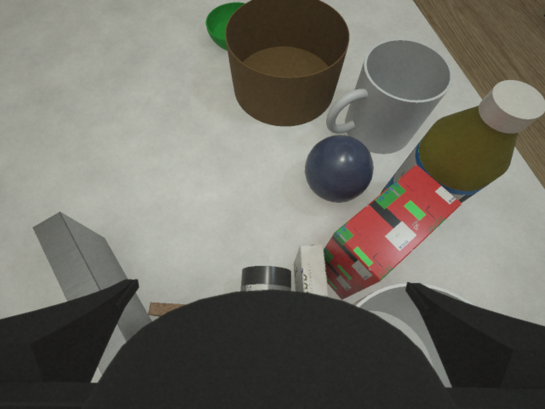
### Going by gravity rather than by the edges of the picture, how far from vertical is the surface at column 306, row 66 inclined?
90 degrees

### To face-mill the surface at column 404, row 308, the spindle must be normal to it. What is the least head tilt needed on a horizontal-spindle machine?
8 degrees

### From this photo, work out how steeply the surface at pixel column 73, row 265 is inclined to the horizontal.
0 degrees

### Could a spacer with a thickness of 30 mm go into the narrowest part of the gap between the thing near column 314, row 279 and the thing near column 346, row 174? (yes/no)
yes

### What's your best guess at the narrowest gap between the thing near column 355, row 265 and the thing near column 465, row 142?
11 mm

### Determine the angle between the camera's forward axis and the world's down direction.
24 degrees

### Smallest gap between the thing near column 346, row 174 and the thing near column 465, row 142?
19 mm

